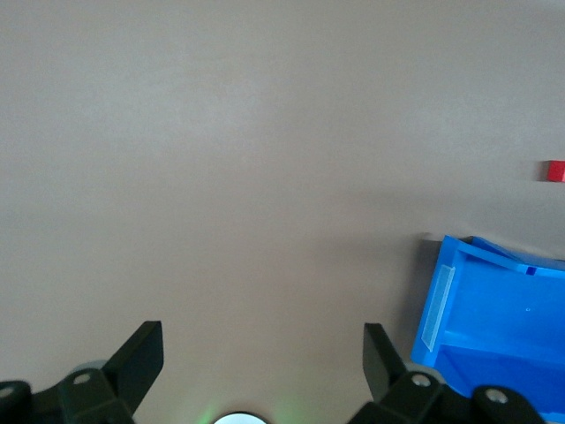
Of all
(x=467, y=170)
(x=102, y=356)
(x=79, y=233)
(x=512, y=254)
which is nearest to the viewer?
(x=512, y=254)

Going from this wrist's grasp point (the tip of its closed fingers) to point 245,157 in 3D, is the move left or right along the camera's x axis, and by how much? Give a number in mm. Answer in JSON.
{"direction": "left", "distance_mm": 59}

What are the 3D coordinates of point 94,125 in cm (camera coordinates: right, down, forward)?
(-33.9, -15.9, 60.2)

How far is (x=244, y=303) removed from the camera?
0.655 meters

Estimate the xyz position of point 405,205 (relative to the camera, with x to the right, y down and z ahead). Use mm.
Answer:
(213, -18, 604)

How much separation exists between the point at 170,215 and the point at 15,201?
11.73 inches

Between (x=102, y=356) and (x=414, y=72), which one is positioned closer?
(x=414, y=72)

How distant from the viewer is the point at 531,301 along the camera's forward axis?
63.4cm

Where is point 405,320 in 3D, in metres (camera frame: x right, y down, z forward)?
(0.229, 0.198, 0.647)

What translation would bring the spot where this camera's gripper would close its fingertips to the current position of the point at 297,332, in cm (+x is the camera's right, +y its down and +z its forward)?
(3.3, 16.4, 49.8)

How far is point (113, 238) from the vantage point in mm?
642

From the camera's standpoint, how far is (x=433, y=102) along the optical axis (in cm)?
56.8

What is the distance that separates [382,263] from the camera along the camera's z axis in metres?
0.627

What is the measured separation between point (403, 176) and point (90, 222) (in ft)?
1.896

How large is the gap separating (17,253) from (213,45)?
54.3cm

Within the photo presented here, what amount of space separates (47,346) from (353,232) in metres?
0.661

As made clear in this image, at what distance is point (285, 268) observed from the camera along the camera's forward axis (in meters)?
0.637

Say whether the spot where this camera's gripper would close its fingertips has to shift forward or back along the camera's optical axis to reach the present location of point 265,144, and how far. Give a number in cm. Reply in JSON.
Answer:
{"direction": "forward", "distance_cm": 43.2}

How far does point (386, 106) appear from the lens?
0.573 meters

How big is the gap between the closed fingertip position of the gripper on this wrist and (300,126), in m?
0.477

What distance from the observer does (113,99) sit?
0.591 metres

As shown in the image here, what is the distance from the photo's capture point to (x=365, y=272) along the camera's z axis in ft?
2.074

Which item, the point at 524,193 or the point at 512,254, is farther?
the point at 524,193

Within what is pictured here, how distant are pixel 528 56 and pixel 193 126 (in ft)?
1.844

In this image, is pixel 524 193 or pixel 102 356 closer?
pixel 524 193

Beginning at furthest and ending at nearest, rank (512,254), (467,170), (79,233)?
(79,233) → (467,170) → (512,254)

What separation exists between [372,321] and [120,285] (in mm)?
492
